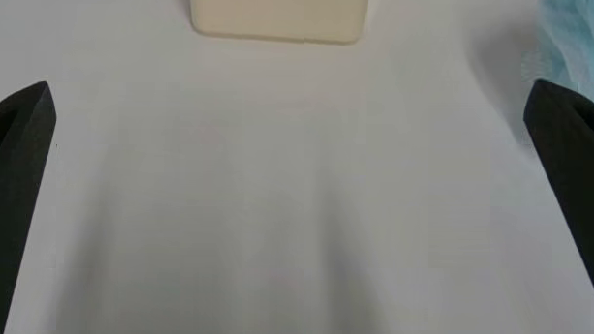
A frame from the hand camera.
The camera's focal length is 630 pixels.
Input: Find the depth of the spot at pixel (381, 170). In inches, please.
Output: 12.4 in.
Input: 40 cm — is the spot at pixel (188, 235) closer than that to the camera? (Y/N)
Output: Y.
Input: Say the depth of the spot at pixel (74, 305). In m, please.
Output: 0.254 m.
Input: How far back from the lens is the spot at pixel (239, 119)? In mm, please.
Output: 339 mm.
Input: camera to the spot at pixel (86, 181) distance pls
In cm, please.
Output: 30.2 cm.
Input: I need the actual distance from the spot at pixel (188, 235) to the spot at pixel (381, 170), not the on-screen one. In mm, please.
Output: 100 mm.
